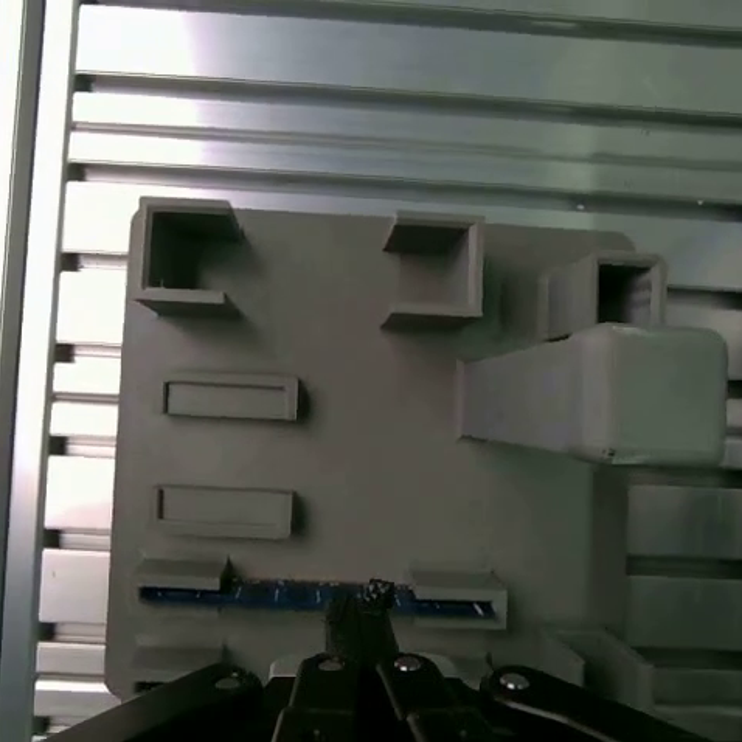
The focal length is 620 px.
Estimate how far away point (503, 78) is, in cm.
27.2
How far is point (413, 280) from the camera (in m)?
0.260
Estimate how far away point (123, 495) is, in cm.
25.7
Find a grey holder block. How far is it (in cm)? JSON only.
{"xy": [615, 395], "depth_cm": 12.2}
